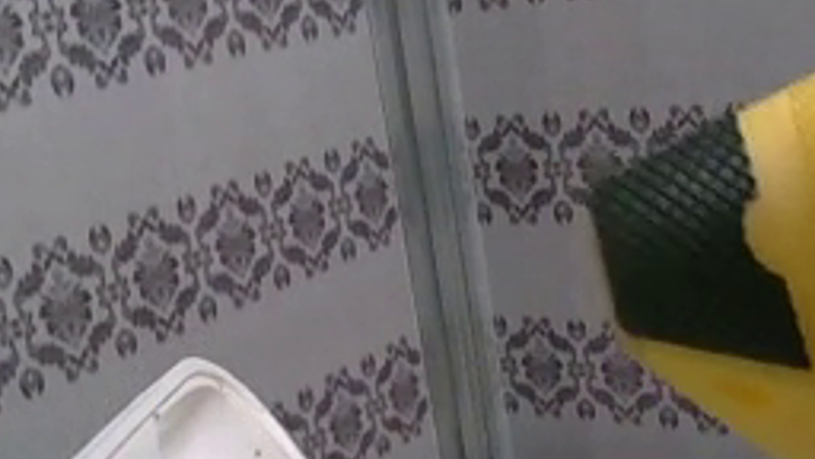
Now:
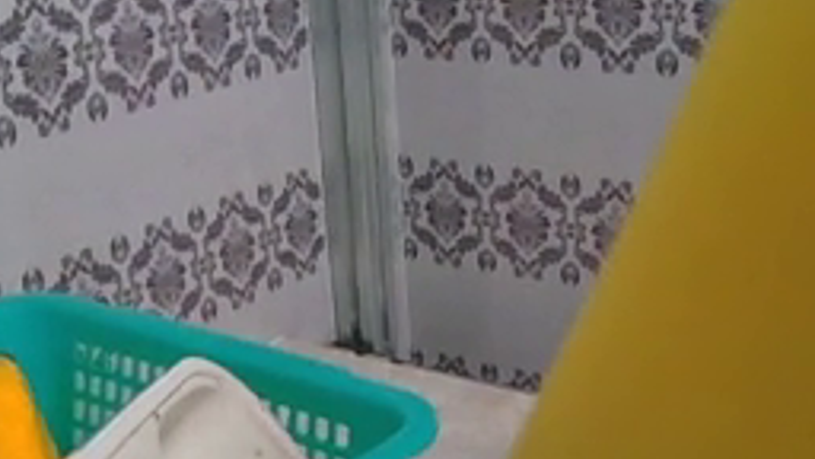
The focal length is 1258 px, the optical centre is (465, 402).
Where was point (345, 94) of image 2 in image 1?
[436, 263]
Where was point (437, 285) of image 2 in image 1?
[540, 434]
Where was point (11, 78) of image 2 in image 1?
[128, 293]
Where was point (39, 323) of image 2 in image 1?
out of view
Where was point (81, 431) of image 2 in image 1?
out of view
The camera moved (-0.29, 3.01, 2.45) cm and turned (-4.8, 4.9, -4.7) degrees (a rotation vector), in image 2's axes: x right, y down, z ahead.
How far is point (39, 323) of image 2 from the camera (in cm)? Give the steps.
In image 1: out of view, so can't triangulate
Estimated depth: about 58.0 cm
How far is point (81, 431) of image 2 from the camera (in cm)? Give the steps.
In image 1: out of view, so can't triangulate
Estimated depth: about 58.1 cm
